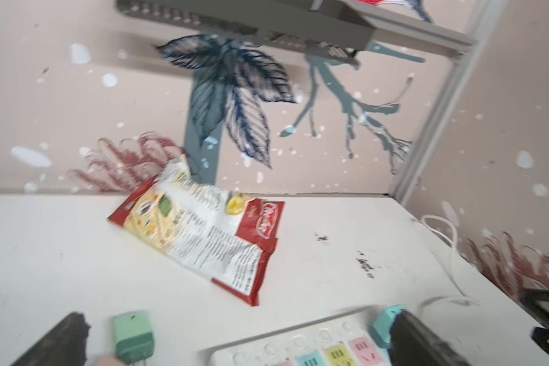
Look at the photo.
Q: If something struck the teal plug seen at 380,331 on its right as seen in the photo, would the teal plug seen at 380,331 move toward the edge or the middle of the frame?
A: the middle
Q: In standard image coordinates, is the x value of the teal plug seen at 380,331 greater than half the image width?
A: yes
